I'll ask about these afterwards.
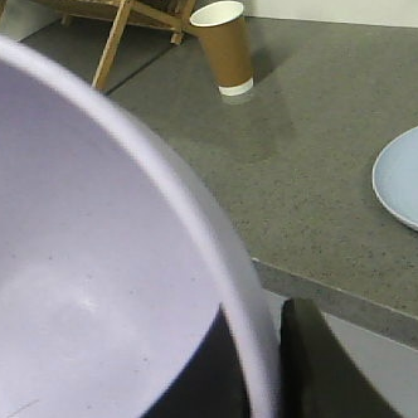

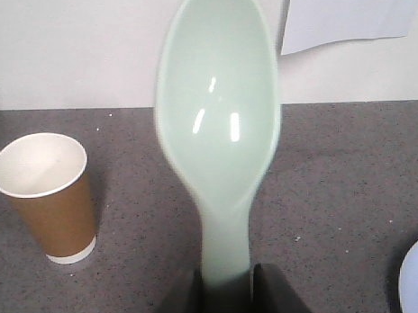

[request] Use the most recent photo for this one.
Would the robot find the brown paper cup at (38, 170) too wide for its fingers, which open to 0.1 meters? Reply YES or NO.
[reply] NO
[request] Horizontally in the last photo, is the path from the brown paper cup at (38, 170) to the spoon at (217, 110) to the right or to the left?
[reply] right
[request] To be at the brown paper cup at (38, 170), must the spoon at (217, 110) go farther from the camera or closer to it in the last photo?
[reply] farther
